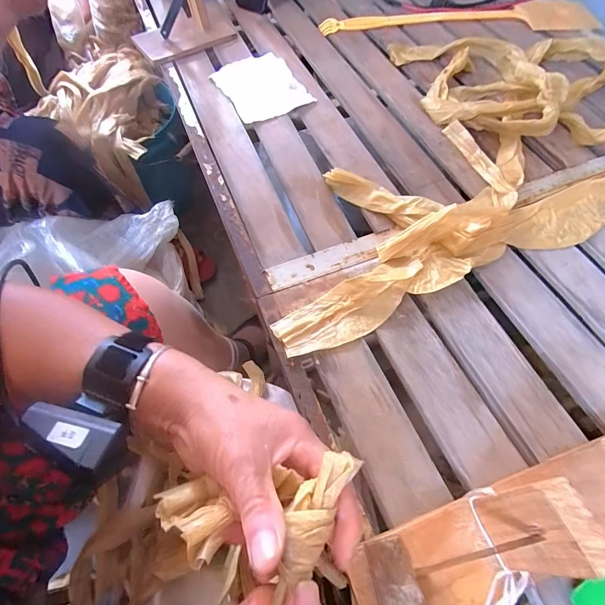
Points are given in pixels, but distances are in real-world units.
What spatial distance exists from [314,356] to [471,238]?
22.2 centimetres

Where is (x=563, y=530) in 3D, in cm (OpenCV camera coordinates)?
(13.6, 11.9, 21.2)

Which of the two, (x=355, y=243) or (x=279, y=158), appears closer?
(x=355, y=243)

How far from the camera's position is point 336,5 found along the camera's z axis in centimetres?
71.4

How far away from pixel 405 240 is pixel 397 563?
30.5cm

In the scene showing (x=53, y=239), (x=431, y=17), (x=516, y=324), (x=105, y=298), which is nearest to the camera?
(x=105, y=298)

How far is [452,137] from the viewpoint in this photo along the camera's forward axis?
21.14 inches

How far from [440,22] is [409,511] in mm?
832

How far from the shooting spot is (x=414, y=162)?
512 mm

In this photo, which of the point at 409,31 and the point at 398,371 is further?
the point at 409,31

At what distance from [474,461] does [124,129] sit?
76.8 cm

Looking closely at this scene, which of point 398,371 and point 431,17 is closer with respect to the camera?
point 398,371

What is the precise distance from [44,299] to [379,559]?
31.2cm

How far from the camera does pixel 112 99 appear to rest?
25.56 inches

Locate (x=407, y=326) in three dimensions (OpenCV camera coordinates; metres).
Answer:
(0.111, 0.023, 0.401)

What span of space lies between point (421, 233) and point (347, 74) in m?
0.351

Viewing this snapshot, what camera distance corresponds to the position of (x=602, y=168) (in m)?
0.518

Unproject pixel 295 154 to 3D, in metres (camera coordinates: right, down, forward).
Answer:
(-0.012, -0.219, 0.511)

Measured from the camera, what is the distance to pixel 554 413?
0.361m

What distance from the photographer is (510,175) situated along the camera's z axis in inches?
19.57

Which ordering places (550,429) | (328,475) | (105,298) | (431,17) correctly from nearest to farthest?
(328,475) → (105,298) → (550,429) → (431,17)

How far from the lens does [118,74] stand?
66.7cm

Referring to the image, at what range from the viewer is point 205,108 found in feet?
1.778
